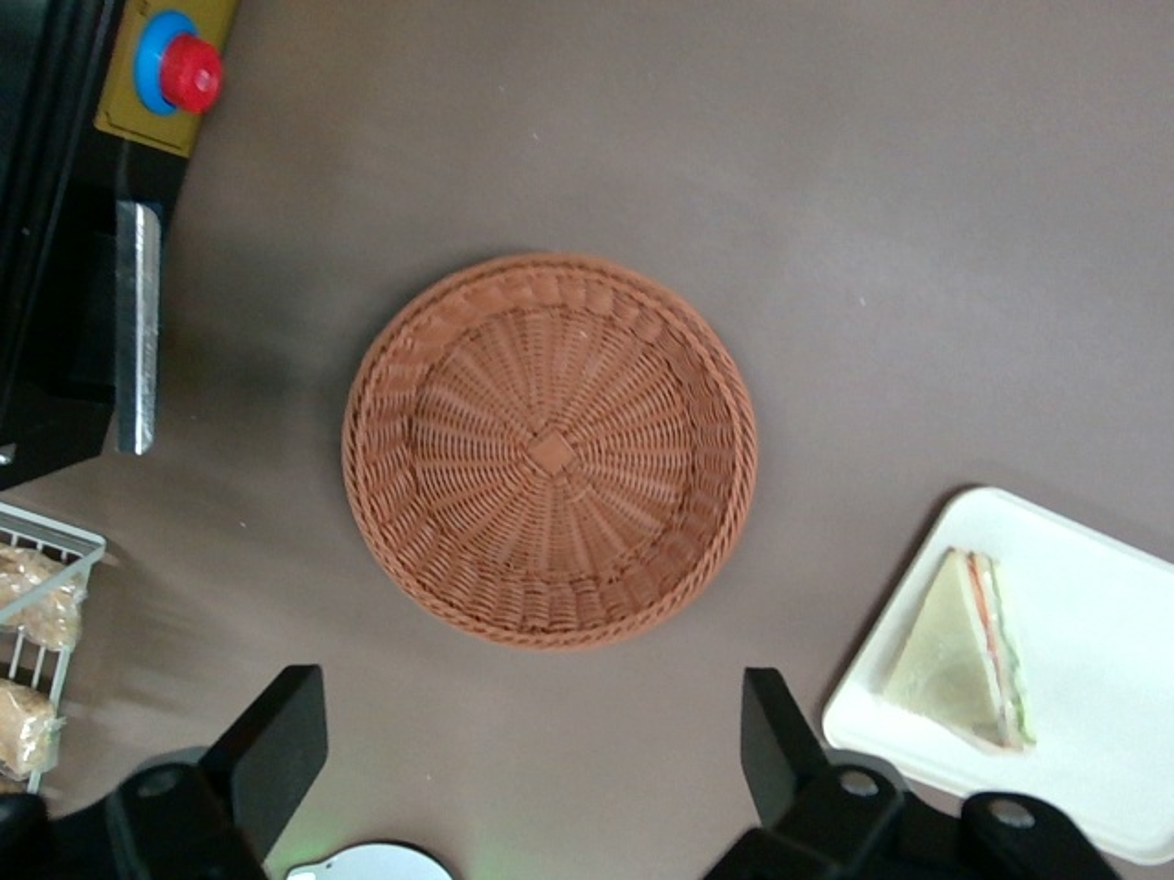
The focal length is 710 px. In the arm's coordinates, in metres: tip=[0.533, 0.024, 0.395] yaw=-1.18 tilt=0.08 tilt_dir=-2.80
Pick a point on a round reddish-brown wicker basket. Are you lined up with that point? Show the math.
Round reddish-brown wicker basket: at (551, 450)
Spot straight below the gripper: (574, 398)
Error right in the picture ~ -0.018 m
Error up in the picture ~ -0.040 m
Picture right, in the arm's axes = (cos(yaw), sin(yaw)) = (cos(-1.18), sin(-1.18)) = (0.381, -0.925)
Picture up, in the arm's axes = (-sin(yaw), cos(yaw)) = (0.925, 0.381)
Move = error right * picture right + error up * picture up = -0.018 * (0.381, -0.925) + (-0.040) * (0.925, 0.381) = (-0.044, 0.001) m
Goal = tip + move = (0.533, 0.024) + (-0.044, 0.001) = (0.489, 0.025) m
Length of the move = sqrt((-0.044)**2 + 0.001**2) = 0.044 m
Lined up (within 0.02 m)? 0.044 >= 0.02, so no
